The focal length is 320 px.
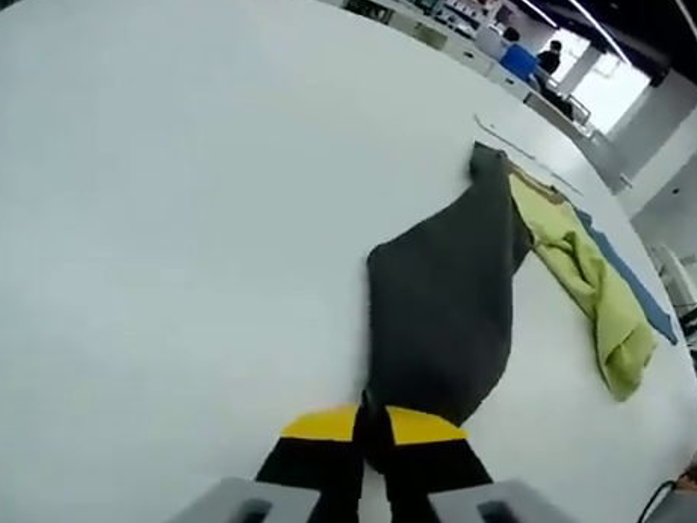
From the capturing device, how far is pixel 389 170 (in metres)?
0.252

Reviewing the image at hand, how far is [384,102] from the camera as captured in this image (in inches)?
13.66

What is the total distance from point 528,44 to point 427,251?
23.108 ft

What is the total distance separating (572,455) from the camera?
0.483 ft

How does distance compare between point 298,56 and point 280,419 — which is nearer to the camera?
point 280,419

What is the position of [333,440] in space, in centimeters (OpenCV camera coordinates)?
(-0.5, 5.4, 8.6)

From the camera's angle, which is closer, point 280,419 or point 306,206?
point 280,419

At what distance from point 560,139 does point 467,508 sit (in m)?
1.107

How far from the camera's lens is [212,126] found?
205 mm

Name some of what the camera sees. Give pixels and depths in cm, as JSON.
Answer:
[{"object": "dark sleeve", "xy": [437, 304], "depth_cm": 16.4}]

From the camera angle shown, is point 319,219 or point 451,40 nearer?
point 319,219

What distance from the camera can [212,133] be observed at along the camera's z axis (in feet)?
0.656

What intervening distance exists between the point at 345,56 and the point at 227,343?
459 millimetres

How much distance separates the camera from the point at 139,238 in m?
0.135

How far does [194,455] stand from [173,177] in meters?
0.148

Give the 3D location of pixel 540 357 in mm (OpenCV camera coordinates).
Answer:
(137, 68, 191)

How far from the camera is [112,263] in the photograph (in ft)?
0.398

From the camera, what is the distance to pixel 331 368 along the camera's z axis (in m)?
0.136
